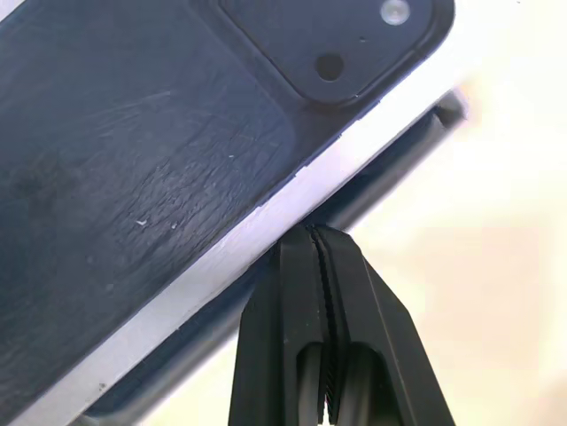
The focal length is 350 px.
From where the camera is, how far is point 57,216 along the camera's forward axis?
0.288 ft

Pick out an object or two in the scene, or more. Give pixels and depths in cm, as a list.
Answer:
- white box (257, 231): 8.5 cm

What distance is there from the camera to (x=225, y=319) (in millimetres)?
100

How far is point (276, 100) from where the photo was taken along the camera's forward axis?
0.09m

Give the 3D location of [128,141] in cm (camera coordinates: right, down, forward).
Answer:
(-3.8, -1.8, 8.8)

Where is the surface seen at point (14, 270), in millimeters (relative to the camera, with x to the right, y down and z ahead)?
(-67, 15, 87)

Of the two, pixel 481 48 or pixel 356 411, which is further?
pixel 481 48

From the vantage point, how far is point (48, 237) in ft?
0.29

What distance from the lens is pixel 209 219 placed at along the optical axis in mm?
86

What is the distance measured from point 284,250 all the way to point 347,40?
0.05 m

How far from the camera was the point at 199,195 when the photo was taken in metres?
0.09

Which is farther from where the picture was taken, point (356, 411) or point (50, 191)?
point (50, 191)

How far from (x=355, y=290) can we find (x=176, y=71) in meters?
0.07

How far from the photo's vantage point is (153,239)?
0.09 m

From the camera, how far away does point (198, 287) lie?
0.09 meters
